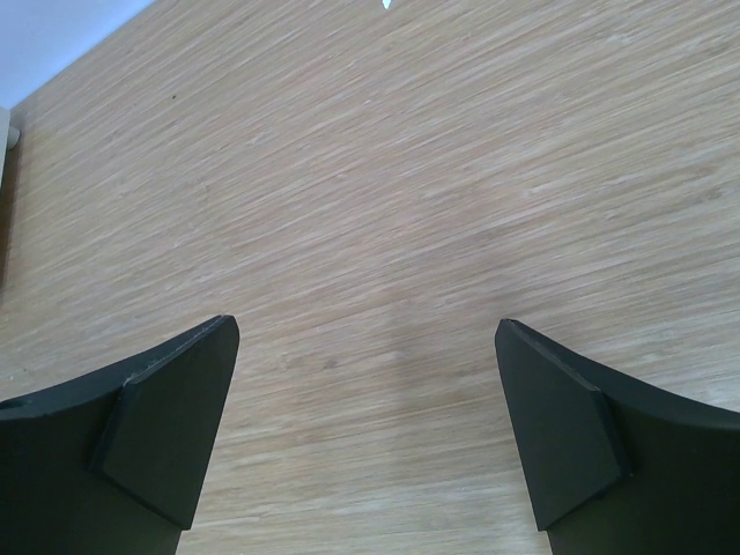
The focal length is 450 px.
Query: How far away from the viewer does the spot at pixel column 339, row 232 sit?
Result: I'd say 29.6cm.
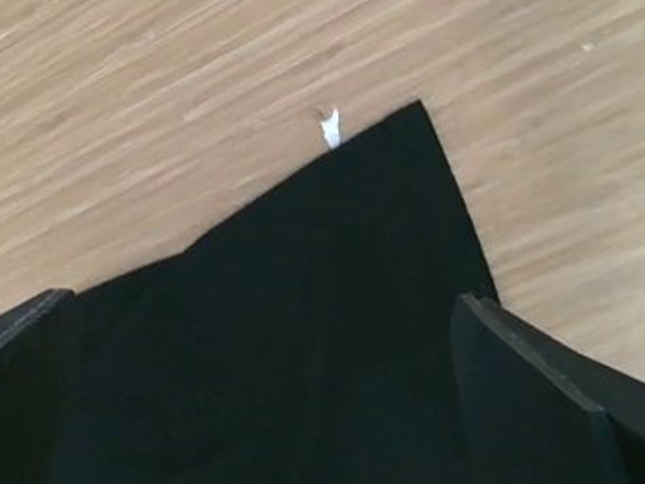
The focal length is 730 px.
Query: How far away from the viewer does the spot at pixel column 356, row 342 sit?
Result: I'd say 33.2cm.
